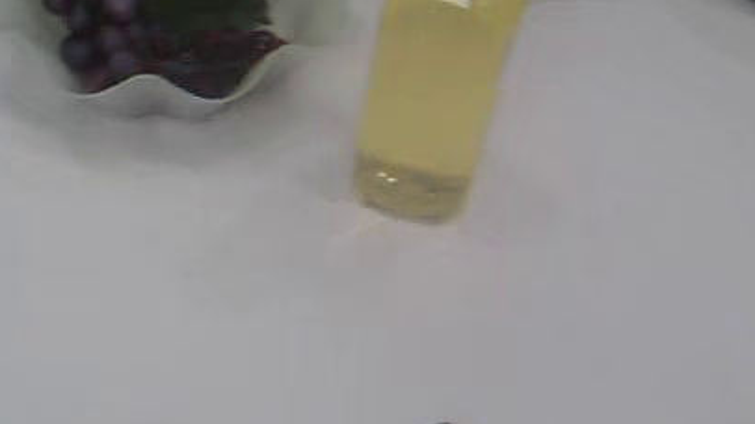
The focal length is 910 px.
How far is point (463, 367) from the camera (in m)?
0.412
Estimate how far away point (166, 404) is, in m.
0.398
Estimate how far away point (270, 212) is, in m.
0.469
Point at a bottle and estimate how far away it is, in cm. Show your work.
Pixel: (439, 73)
Opposite edges: (382, 17), (511, 43)
Span in pixels = sqrt((511 - 382)^2 + (43 - 17)^2) = 132 px
True span ≈ 5.4 cm
Distance from the camera = focal length * true span / span in pixels = 910 * 5.4 / 132 = 37.2 cm
